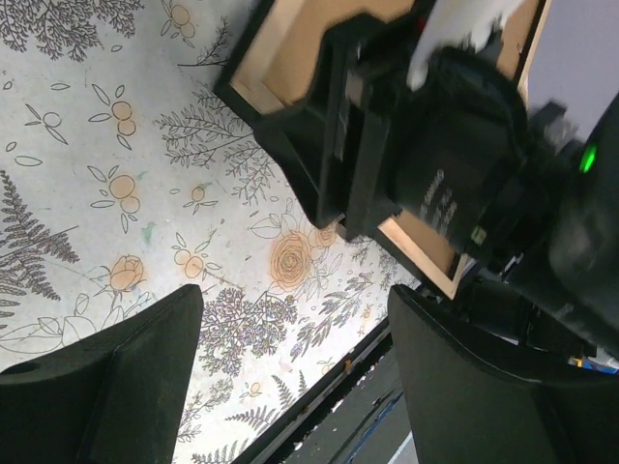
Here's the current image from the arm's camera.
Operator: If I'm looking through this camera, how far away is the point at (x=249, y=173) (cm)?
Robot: It's roughly 25.8 cm from the lens.
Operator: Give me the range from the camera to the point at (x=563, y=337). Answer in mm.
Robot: Somewhere near 399 mm.
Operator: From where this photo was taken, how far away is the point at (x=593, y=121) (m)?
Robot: Around 0.624 m.
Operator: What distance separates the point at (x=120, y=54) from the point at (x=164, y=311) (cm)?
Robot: My estimate is 14.6 cm.
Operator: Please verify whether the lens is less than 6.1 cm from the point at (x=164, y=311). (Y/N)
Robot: N
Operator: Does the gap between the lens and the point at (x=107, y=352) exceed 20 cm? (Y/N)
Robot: N
